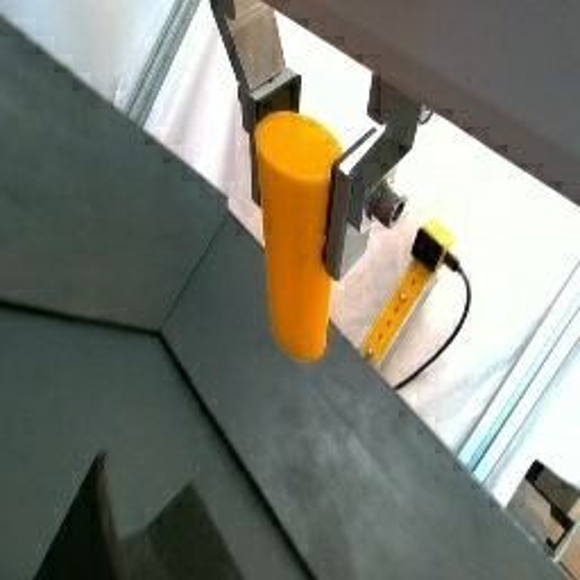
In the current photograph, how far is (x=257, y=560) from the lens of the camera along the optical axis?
323mm

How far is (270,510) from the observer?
14.79 inches

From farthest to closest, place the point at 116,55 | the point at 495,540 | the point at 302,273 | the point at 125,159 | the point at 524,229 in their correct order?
the point at 116,55, the point at 524,229, the point at 125,159, the point at 495,540, the point at 302,273

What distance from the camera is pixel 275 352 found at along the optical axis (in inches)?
18.92

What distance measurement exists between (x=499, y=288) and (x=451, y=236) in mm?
95

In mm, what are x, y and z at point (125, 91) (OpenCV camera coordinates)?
(-414, -397, 926)

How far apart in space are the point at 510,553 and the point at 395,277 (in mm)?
315

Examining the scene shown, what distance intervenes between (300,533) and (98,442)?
206 mm

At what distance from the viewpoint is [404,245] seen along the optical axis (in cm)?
57.8

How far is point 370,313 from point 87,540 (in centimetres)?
49.2

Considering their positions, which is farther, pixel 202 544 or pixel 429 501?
pixel 429 501

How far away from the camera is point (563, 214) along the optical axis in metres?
0.491

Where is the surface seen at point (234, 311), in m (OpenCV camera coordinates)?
(-0.070, 0.020, 0.511)

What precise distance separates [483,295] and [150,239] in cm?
48.0

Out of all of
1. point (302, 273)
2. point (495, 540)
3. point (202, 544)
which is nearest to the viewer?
point (302, 273)

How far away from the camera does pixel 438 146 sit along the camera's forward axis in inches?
22.62

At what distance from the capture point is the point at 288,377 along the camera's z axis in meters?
0.461

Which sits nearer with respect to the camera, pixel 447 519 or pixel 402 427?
pixel 447 519

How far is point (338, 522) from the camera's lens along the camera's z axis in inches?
14.65

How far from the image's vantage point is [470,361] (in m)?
0.517

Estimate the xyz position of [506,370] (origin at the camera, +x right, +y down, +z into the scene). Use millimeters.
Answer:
(314, 82, 494)

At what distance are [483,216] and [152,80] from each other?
2.623 feet

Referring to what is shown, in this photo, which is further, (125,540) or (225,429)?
(225,429)
